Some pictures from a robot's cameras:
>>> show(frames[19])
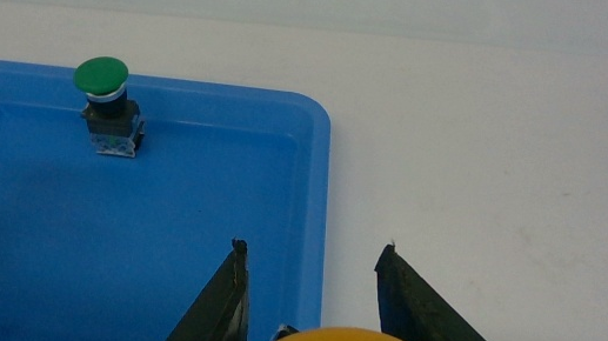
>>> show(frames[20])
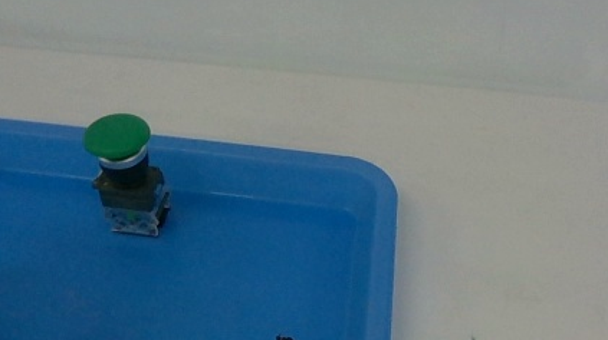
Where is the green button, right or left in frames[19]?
left

